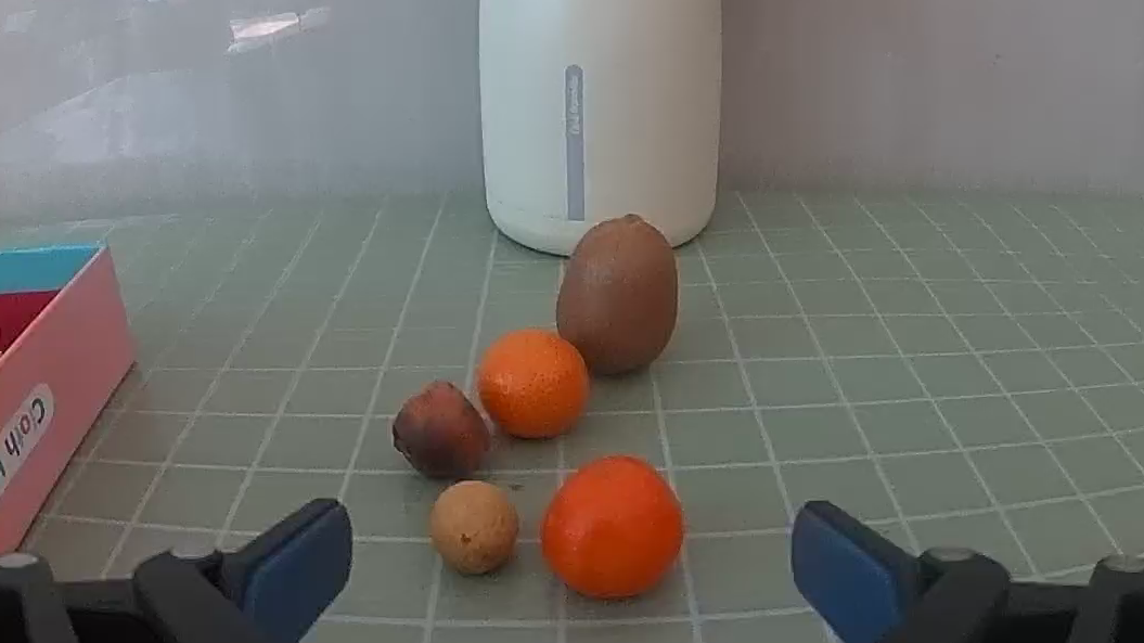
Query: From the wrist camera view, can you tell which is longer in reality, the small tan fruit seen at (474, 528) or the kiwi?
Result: the kiwi
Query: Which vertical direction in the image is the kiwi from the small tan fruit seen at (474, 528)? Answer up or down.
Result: up
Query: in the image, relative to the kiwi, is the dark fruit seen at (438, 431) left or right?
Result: left
